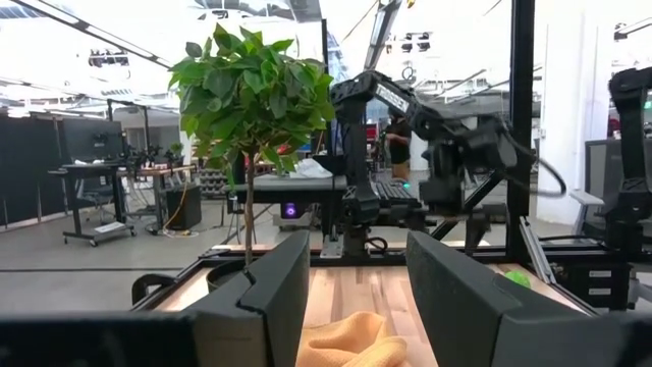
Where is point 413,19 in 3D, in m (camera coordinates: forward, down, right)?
(4.507, -2.289, 1.158)

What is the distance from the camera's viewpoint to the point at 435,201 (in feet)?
1.750

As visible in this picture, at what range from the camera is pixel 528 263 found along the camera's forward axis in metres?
0.758

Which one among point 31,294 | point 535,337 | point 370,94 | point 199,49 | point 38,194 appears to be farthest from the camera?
point 38,194

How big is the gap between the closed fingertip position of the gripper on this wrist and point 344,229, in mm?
658

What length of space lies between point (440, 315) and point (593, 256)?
88.4 cm

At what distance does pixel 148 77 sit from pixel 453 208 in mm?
5412

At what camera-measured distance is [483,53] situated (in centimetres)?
452.3

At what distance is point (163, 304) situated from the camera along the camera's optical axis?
592 mm

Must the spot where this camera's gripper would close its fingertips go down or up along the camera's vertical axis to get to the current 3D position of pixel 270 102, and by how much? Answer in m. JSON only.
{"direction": "up", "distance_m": 0.123}

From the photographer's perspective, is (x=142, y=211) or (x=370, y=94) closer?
(x=370, y=94)

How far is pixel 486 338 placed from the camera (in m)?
0.061

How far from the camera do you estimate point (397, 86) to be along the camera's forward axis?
2.090 ft

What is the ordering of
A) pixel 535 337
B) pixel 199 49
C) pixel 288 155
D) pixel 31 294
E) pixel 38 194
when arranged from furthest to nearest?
1. pixel 38 194
2. pixel 31 294
3. pixel 288 155
4. pixel 199 49
5. pixel 535 337

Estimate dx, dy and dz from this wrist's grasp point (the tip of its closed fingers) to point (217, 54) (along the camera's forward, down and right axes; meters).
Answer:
(0.294, -0.181, -0.147)

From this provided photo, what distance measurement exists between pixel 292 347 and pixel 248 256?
45.4 cm

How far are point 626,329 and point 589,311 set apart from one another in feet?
2.216

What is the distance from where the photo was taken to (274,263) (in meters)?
0.079

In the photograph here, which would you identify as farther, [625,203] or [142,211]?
[142,211]

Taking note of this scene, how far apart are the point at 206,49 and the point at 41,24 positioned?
18.639ft

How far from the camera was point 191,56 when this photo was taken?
0.399m

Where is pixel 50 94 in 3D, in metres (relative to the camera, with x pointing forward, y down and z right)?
(4.547, -1.284, -3.883)

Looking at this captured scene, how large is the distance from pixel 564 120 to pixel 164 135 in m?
5.279

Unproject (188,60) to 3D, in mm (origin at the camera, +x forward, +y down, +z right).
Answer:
(394, -151, -168)

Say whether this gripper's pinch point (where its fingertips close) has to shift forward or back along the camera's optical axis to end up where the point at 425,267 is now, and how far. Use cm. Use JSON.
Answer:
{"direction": "back", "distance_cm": 2.1}

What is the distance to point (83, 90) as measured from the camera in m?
4.707
